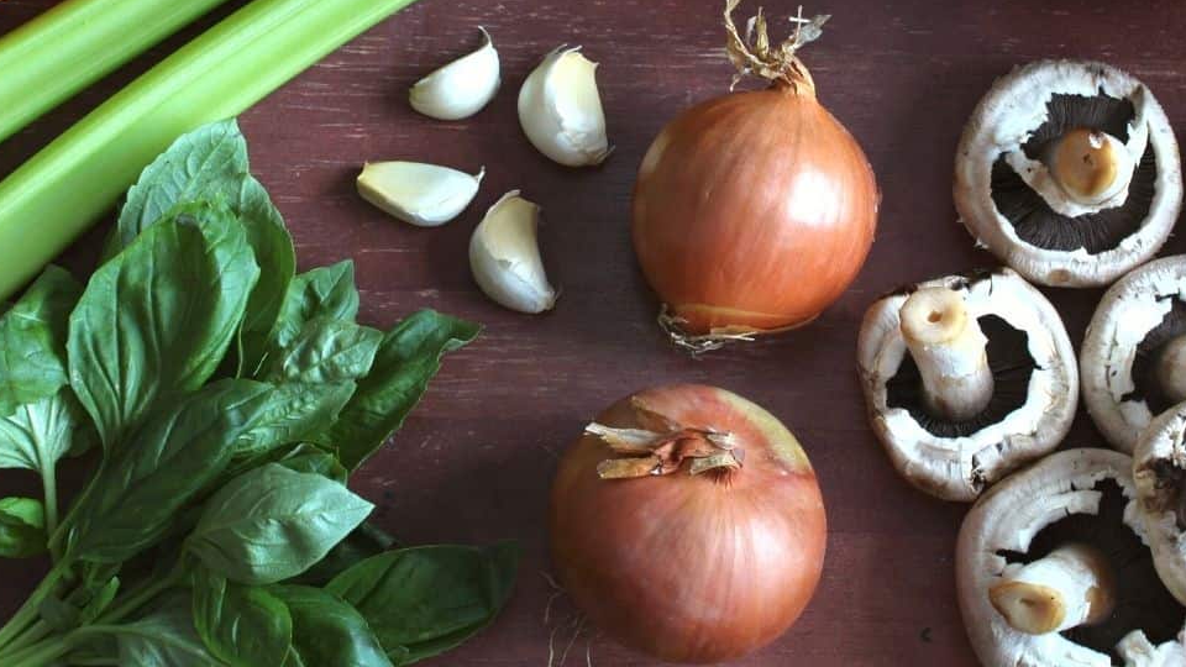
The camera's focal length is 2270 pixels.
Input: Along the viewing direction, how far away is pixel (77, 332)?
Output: 0.603 meters.
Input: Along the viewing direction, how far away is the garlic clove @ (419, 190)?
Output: 0.652 meters.
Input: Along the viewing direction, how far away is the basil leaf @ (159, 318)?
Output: 0.606 meters.
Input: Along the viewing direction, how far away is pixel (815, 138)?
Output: 0.624 meters.
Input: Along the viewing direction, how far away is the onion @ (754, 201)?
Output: 0.617 meters.
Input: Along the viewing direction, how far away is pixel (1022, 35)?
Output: 0.679 meters.
